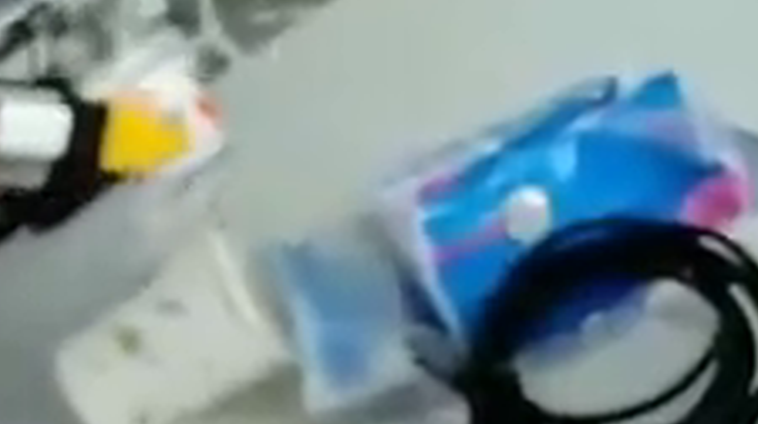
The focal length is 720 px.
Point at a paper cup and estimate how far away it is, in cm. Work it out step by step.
Location: (197, 341)
Opposite edges: (134, 296), (201, 413)
Size in the image = sqrt((201 - 134)^2 + (413 - 296)^2) = 135 px
Actual size ≈ 5.1 cm
Distance = focal length * actual size / size in the image = 720 * 5.1 / 135 = 27.2 cm
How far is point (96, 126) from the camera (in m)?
0.279
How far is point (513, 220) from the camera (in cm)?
25.9
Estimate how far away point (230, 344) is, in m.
0.254
